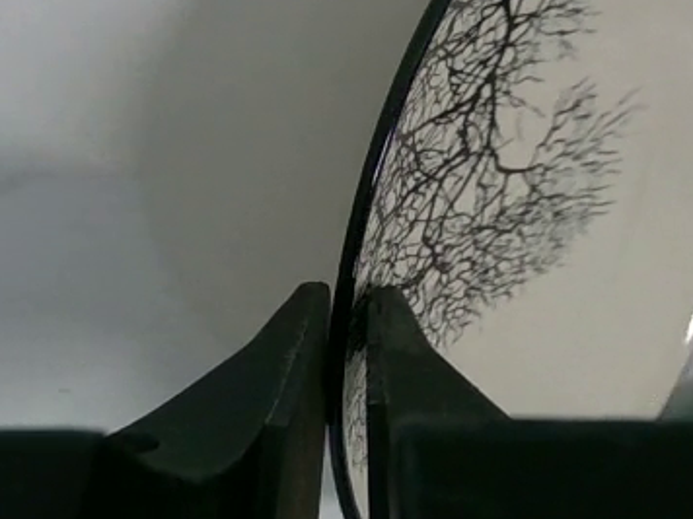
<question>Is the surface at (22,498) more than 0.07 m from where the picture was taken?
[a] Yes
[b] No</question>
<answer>b</answer>
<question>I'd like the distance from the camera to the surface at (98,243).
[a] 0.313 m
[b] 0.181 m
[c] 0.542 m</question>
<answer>b</answer>
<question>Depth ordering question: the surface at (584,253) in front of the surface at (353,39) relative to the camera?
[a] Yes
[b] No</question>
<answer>b</answer>
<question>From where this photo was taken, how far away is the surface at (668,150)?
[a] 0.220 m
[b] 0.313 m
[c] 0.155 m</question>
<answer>a</answer>
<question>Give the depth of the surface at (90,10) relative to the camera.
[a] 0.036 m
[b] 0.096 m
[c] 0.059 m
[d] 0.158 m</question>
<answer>d</answer>
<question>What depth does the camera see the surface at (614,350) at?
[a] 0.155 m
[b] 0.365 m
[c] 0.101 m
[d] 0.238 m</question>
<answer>d</answer>
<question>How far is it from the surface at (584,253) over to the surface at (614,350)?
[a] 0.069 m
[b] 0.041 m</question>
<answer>b</answer>
